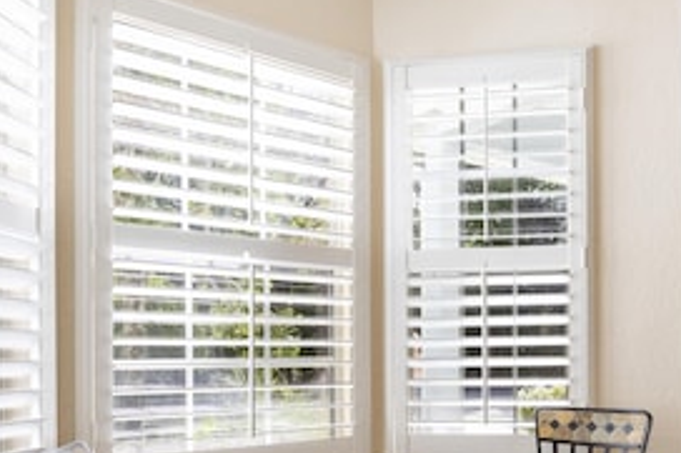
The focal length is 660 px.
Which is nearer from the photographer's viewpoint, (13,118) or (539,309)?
(13,118)

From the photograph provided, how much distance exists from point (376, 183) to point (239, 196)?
1.94 feet

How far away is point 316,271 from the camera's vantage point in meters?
2.55

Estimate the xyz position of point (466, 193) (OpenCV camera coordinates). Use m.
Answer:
(0.52, -0.12, 2.65)

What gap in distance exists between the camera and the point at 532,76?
2660 mm

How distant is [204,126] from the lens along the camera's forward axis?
2.41m

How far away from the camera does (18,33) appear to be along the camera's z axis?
2.08m

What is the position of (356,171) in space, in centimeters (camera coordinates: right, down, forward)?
(8, -20, 269)

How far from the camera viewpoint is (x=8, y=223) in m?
1.93

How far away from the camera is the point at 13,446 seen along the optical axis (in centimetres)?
184

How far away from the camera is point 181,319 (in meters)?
2.26

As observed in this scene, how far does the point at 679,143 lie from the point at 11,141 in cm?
223

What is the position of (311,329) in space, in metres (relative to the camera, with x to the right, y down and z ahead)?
(-0.10, 0.40, 2.51)

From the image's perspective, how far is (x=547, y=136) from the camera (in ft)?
8.51

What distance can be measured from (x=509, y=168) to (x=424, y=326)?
2.32 feet

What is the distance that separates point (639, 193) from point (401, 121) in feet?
3.22

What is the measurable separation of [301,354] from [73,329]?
76 cm

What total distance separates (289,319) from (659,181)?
1.51 m

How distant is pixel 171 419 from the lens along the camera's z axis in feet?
7.19

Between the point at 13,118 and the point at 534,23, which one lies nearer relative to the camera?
the point at 13,118
